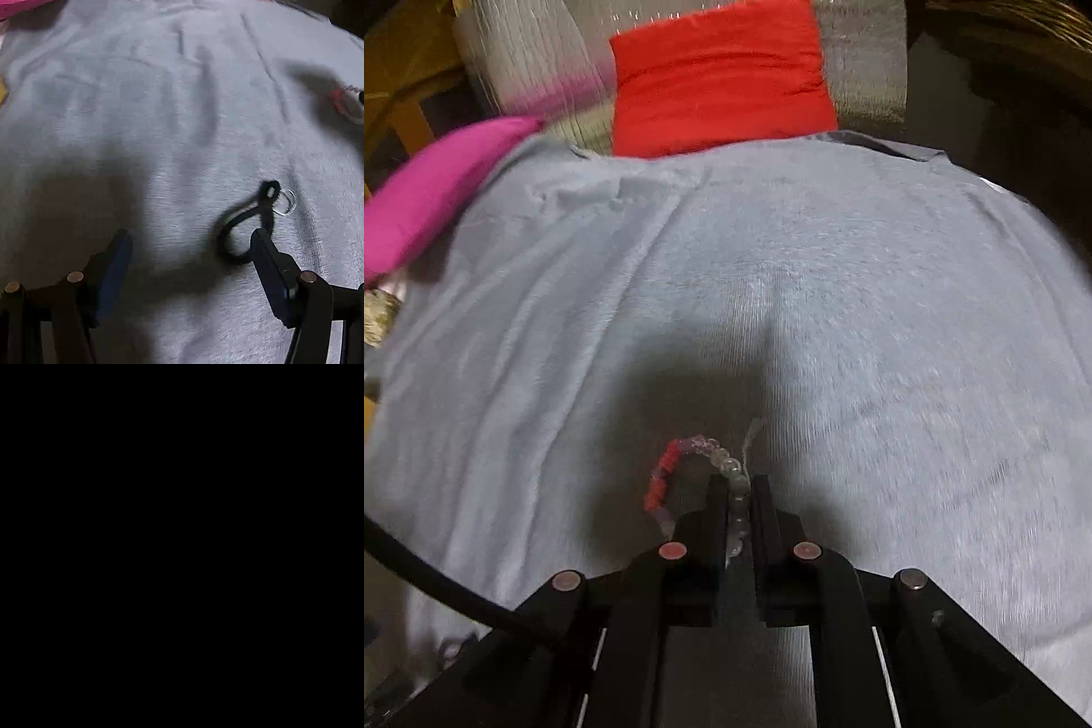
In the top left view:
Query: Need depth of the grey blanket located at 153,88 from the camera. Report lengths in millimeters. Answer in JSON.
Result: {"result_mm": 215}
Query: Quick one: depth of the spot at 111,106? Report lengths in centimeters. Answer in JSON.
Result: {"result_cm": 20.5}
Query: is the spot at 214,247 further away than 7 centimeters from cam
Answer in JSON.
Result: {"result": true}
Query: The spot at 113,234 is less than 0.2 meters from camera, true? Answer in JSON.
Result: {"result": true}
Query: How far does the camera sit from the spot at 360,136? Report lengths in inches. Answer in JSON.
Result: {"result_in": 7.4}
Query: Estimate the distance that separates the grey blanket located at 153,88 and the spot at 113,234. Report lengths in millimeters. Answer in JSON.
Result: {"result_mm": 148}
